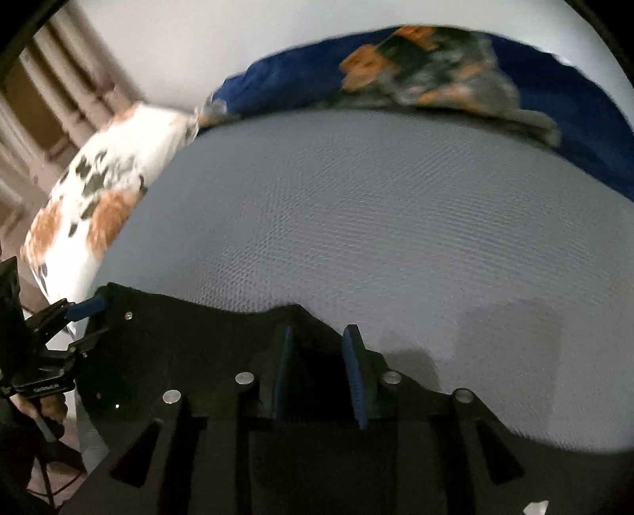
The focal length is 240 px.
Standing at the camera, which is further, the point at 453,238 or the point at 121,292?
the point at 121,292

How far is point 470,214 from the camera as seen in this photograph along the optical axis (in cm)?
16.8

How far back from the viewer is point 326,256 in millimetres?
193

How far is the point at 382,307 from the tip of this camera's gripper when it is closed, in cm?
5.4

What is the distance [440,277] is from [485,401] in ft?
0.298

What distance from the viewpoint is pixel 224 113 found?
395 millimetres

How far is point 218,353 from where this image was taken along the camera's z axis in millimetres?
168

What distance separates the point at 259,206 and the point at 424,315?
19.3cm

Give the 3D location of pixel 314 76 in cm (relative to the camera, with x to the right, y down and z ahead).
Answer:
(-0.2, -26.9, 26.5)

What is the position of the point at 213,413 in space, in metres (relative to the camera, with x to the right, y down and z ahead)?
(-0.031, 0.044, 0.060)

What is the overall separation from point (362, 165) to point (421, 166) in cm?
6.1

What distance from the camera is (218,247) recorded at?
244 mm

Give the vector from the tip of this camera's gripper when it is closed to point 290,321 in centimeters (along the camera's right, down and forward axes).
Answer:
(-1.9, 0.0, 3.8)

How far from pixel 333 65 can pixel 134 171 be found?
1.538ft

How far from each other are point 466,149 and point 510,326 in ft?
0.602

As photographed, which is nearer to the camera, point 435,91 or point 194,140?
point 435,91

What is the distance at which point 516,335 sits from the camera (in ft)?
0.383

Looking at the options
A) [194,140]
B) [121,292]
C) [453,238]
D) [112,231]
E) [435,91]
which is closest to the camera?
[453,238]

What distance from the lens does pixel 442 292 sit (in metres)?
0.150

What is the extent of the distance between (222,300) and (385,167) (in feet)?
0.654

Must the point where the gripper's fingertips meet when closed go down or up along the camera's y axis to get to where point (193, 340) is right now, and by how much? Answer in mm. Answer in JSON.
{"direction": "down", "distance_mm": 23}

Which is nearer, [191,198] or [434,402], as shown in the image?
[434,402]

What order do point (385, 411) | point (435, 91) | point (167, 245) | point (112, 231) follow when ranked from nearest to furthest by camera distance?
point (385, 411)
point (435, 91)
point (167, 245)
point (112, 231)

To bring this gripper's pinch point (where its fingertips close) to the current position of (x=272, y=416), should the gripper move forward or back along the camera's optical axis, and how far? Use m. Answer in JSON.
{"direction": "back", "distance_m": 0.066}

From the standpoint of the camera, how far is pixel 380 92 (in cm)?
25.0

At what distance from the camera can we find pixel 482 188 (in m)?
0.174

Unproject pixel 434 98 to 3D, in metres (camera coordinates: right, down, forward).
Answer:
(0.140, -0.203, 0.215)
